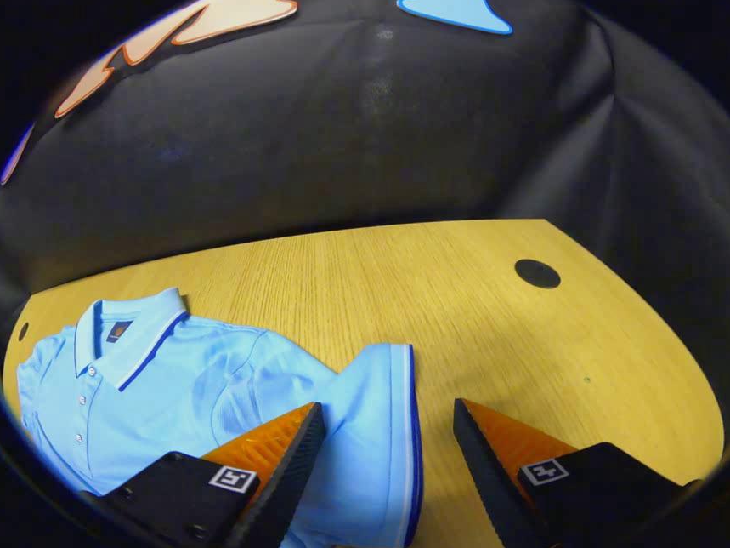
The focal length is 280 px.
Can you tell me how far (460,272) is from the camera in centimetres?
26.1

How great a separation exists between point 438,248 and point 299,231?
173mm

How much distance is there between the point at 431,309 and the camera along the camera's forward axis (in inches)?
8.69

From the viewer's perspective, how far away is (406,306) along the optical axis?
0.733ft

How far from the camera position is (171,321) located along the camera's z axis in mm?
196

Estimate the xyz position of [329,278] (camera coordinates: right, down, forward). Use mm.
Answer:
(-34, 5, 257)

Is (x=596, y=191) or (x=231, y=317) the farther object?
(x=596, y=191)

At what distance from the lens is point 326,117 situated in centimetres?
24.1

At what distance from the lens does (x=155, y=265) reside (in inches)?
11.37

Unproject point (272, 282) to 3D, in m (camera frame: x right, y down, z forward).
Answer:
(-0.091, 0.008, 0.254)

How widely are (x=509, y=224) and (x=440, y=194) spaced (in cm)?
12.1

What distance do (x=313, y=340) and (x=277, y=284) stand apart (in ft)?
0.276

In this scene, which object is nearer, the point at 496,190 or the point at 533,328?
the point at 533,328

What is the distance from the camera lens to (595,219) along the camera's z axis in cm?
43.6

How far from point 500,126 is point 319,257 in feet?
1.005

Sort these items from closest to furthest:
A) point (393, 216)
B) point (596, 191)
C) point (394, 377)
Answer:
point (394, 377) < point (393, 216) < point (596, 191)

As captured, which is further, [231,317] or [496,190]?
[496,190]

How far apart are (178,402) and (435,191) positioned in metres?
0.375

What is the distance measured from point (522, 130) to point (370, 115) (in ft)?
0.729

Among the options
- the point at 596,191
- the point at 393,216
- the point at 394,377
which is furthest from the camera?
the point at 596,191

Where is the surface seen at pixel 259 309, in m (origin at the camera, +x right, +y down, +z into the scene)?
(-0.093, 0.034, 0.223)

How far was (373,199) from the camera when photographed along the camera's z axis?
327mm

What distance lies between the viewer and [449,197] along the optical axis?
0.349 m
